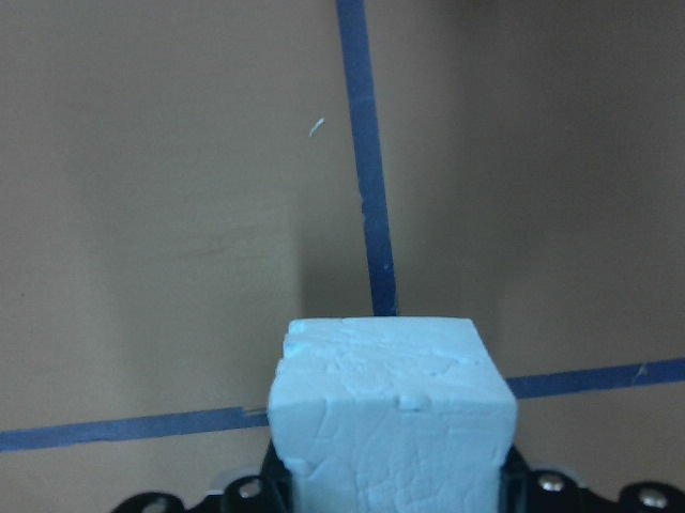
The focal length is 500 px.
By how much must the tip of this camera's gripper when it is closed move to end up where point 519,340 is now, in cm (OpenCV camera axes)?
(5.8, -2.4, 4.0)

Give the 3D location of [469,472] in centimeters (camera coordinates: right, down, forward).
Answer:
(3.0, 5.2, 12.0)

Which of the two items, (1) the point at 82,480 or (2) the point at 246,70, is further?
(1) the point at 82,480

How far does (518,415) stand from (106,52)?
21.4 centimetres

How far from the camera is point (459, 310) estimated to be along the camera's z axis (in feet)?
0.650

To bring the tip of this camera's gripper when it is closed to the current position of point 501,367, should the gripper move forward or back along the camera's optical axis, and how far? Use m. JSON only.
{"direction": "forward", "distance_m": 0.042}

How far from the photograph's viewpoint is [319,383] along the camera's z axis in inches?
4.89

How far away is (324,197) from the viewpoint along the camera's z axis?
0.625 feet

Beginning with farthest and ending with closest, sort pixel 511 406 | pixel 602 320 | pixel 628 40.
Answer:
pixel 602 320 → pixel 628 40 → pixel 511 406

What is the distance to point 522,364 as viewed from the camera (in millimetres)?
202

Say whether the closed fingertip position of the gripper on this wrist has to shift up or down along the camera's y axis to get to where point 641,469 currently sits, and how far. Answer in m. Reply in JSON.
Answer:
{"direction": "down", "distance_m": 0.033}

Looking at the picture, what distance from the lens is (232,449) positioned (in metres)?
0.212

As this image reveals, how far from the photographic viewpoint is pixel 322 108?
7.25 inches

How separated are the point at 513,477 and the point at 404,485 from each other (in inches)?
1.08

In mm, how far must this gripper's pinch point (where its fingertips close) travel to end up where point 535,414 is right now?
81

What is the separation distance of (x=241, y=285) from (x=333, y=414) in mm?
92

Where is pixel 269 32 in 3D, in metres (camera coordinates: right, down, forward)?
(-0.027, -0.082, 0.179)

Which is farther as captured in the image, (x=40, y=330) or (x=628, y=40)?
(x=40, y=330)

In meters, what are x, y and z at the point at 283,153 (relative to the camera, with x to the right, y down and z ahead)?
(-0.024, -0.040, 0.188)

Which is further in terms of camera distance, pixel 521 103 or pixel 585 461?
pixel 585 461

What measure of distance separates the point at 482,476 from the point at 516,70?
0.138 m

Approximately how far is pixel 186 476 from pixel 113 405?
0.044 meters

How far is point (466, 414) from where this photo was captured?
0.388 feet

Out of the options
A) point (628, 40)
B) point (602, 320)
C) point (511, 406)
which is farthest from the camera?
point (602, 320)

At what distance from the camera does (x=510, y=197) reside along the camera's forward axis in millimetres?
189

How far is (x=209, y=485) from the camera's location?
0.706 feet

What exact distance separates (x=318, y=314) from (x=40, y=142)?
12.5 centimetres
